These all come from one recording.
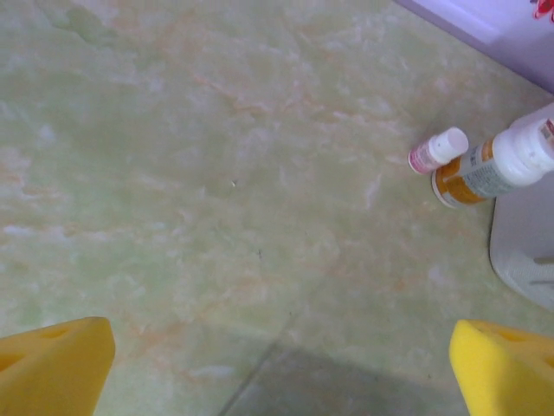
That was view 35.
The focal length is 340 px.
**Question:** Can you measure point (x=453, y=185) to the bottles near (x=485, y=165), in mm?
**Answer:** 39

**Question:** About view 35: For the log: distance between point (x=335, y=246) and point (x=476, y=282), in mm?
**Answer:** 159

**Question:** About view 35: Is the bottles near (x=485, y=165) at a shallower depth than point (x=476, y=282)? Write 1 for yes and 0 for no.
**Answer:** 1

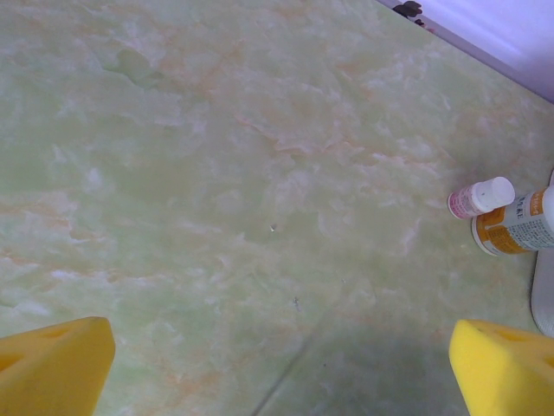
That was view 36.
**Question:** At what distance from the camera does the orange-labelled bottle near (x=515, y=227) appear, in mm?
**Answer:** 292

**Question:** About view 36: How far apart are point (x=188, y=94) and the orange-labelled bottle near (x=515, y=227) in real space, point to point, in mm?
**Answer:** 304

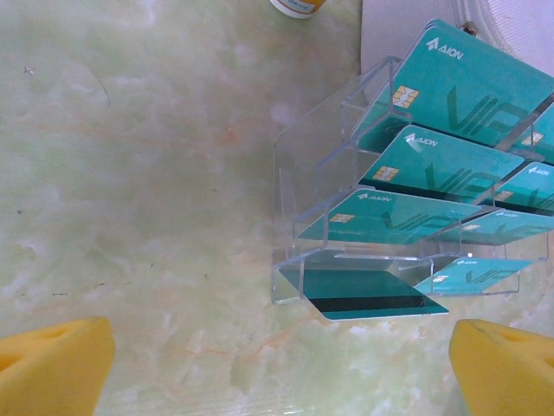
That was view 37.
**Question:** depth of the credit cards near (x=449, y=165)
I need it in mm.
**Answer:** 164

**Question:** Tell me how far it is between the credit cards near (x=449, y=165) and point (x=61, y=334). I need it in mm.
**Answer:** 166

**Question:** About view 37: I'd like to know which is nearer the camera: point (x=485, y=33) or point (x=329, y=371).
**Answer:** point (x=485, y=33)

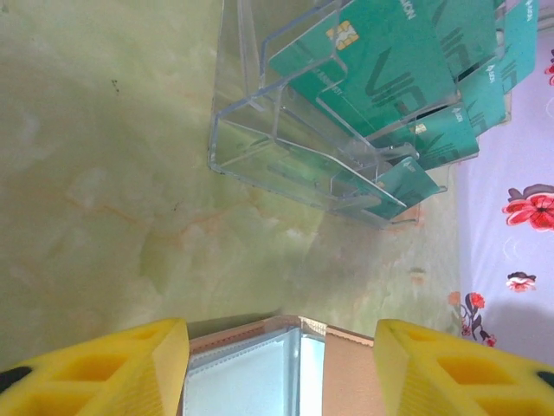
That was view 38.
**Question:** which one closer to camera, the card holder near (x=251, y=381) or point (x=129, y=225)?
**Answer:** point (x=129, y=225)

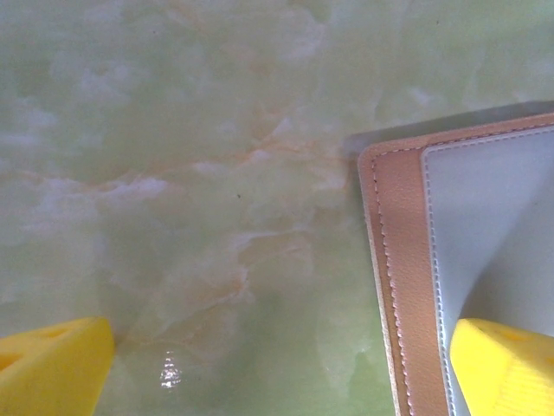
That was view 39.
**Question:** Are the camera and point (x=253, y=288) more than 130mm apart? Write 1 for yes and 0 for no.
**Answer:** 0

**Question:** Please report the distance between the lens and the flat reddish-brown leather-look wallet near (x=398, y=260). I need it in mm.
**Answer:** 96

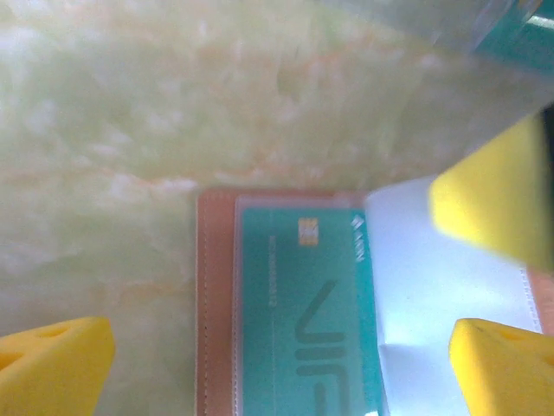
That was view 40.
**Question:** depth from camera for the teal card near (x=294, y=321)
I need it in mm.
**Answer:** 138

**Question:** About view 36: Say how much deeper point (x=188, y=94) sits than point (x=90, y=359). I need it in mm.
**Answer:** 202

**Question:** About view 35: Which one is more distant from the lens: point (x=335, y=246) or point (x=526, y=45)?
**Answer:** point (x=526, y=45)

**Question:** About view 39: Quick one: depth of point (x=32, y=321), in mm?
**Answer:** 95

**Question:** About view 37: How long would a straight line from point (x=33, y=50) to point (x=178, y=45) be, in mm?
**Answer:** 71

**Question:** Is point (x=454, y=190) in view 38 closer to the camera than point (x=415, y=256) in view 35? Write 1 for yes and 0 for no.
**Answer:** 0

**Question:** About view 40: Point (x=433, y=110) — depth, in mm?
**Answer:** 178

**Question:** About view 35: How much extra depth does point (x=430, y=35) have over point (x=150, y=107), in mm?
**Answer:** 140

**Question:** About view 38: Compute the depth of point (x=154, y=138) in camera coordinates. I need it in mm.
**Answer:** 113

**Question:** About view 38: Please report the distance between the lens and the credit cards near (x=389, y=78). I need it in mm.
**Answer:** 147

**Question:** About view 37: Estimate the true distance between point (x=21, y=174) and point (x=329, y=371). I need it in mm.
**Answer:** 196

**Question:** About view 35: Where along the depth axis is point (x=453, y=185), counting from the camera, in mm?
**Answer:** 324

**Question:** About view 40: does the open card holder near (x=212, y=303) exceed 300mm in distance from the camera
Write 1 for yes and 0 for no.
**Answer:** 0

